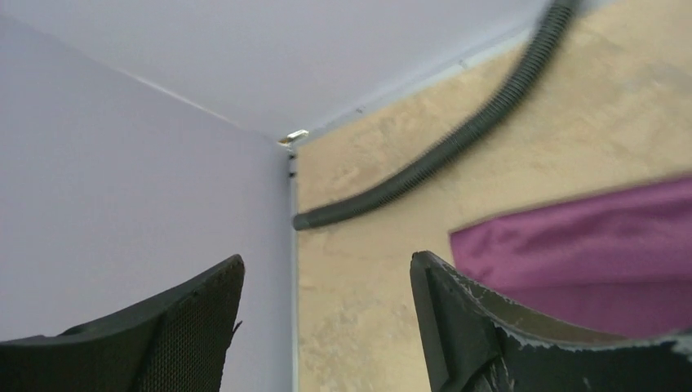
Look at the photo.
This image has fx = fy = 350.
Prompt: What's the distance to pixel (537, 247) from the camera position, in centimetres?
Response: Depth: 28.7 cm.

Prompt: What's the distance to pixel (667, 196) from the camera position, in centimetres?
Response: Depth: 24.2 cm.

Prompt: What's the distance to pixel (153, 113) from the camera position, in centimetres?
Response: Depth: 40.7 cm.

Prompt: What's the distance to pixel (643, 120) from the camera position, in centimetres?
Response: Depth: 26.1 cm.

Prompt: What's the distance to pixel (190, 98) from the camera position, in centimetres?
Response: Depth: 44.2 cm.

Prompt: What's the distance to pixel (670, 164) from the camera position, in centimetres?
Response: Depth: 24.5 cm.

